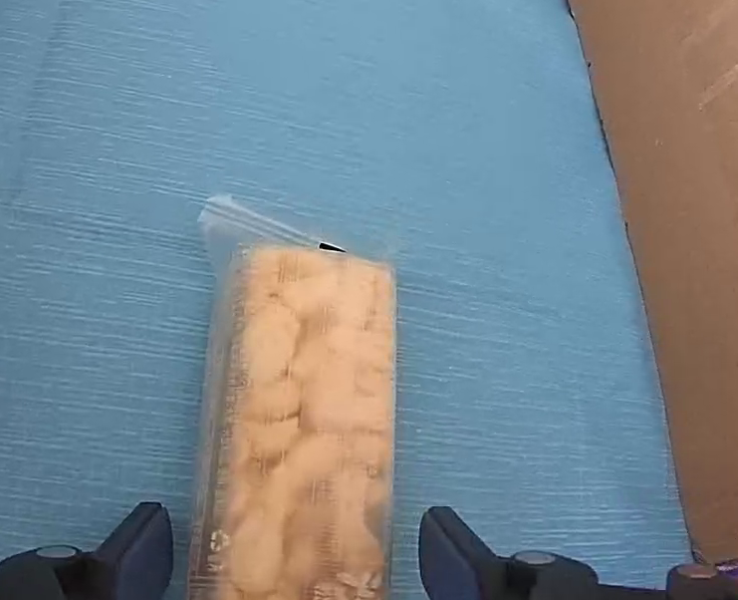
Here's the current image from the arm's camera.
Estimate depth: pixel (137, 296).
A) 6 cm B) 18 cm C) 33 cm D) 10 cm
B
For my depth test, please say which of pixel (255, 469) and pixel (496, 160) is the farther object.
A) pixel (496, 160) B) pixel (255, 469)
A
Tell me the distance from the viewpoint to pixel (465, 38).
A) 18 cm B) 29 cm
B
How far back from the lens is pixel (530, 483)?
A) 21 cm B) 30 cm
A
Let me check the distance from pixel (255, 469) to pixel (317, 56).
A) 16 cm B) 33 cm
A
